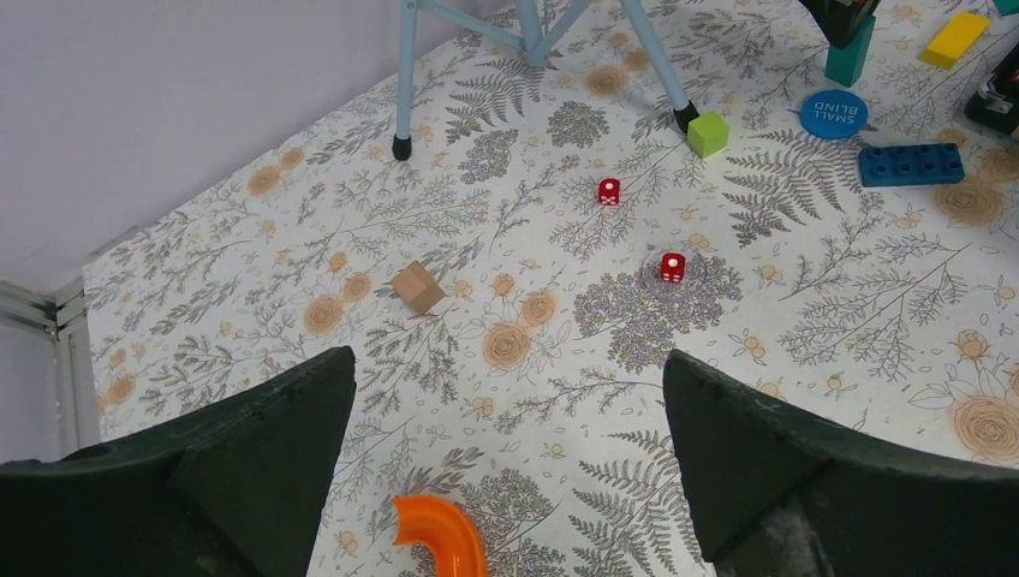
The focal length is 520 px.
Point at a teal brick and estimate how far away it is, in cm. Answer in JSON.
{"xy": [844, 69], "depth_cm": 43.8}
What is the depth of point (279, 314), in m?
0.496
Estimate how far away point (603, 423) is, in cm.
38.1
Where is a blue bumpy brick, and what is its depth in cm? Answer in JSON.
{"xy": [924, 162], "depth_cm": 39.1}
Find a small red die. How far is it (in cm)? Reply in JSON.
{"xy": [673, 261], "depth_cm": 39.6}
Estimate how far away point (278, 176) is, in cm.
57.5
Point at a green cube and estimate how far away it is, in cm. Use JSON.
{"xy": [709, 129], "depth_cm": 43.5}
